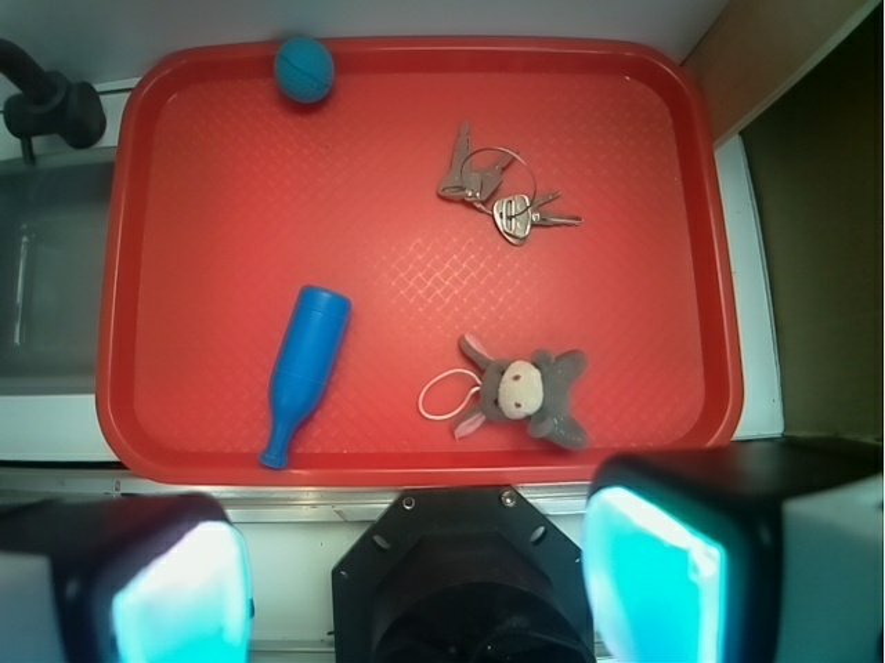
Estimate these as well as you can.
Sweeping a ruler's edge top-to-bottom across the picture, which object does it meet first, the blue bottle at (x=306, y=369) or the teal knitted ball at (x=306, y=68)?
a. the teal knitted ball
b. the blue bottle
a.
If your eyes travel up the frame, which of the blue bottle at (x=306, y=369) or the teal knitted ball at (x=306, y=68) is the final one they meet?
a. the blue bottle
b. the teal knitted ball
b.
